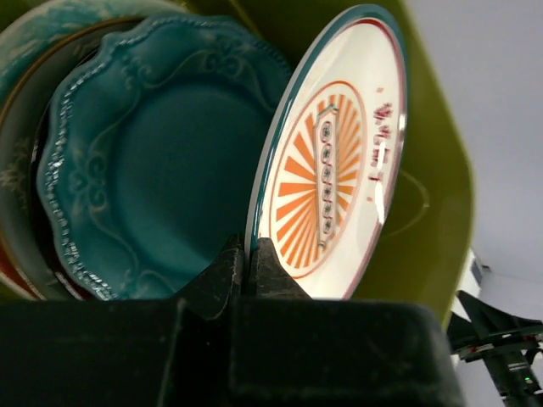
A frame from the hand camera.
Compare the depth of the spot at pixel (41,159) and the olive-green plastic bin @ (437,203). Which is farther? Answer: The olive-green plastic bin @ (437,203).
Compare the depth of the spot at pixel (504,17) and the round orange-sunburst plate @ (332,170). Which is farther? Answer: The spot at pixel (504,17).
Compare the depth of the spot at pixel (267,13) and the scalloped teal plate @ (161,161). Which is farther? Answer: The spot at pixel (267,13).
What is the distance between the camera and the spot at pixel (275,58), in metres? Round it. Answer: Close to 0.24 metres.
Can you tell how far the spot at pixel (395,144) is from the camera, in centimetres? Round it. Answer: Estimated at 26 centimetres.
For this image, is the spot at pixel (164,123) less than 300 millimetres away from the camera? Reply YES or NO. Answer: YES
